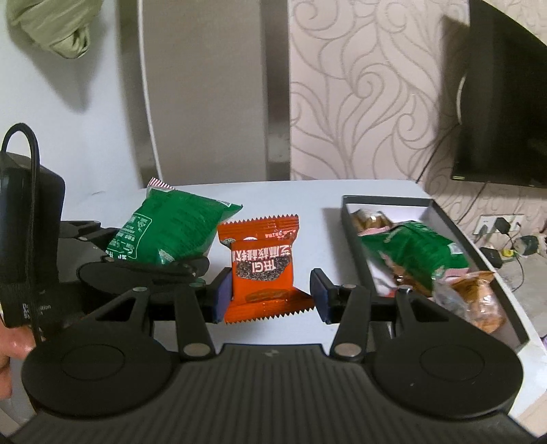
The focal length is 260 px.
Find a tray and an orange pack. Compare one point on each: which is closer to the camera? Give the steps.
Tray: pixel (439, 219), depth ≈ 35.9 cm
Orange pack: pixel (261, 244), depth ≈ 13.6 cm
Depths: 13.6 < 35.9
Closer to the camera: orange pack
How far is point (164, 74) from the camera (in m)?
0.480
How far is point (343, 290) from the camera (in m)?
0.100
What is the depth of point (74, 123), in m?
0.514
